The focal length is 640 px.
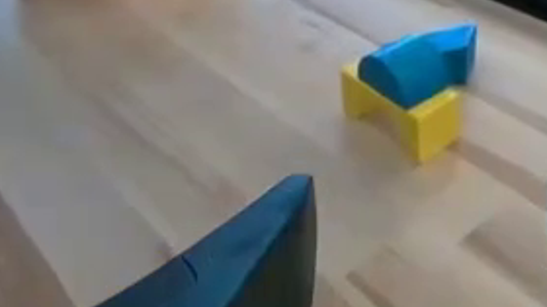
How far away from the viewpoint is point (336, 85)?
37.5 cm

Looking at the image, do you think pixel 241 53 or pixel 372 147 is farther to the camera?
pixel 241 53

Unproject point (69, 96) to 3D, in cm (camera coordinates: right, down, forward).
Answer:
(-12.0, -3.5, 40.5)

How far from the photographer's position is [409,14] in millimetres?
424

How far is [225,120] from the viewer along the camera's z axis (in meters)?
0.366

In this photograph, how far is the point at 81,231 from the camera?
1.042 ft

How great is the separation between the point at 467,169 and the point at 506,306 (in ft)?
0.259

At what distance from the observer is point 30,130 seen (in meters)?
0.384

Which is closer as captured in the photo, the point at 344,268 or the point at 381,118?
the point at 344,268

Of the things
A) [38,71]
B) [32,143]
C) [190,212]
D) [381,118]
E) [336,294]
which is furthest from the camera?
[38,71]

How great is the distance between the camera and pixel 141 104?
389 millimetres

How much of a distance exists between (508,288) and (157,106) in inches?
8.83

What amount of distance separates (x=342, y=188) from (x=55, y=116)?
0.180 meters

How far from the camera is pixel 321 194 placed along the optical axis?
1.020 ft

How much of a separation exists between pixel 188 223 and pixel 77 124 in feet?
0.370

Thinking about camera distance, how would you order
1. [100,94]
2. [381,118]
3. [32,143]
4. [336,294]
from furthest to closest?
[100,94] → [32,143] → [381,118] → [336,294]

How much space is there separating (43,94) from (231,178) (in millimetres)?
151

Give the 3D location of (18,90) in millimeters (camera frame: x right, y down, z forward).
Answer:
(-153, -40, 418)

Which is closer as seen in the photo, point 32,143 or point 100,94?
point 32,143

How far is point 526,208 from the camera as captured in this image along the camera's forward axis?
283 millimetres

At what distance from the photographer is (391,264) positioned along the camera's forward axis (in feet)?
0.896

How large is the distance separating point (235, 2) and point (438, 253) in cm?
26.7

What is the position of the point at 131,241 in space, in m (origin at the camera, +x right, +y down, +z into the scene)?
(-0.062, 0.039, 0.308)
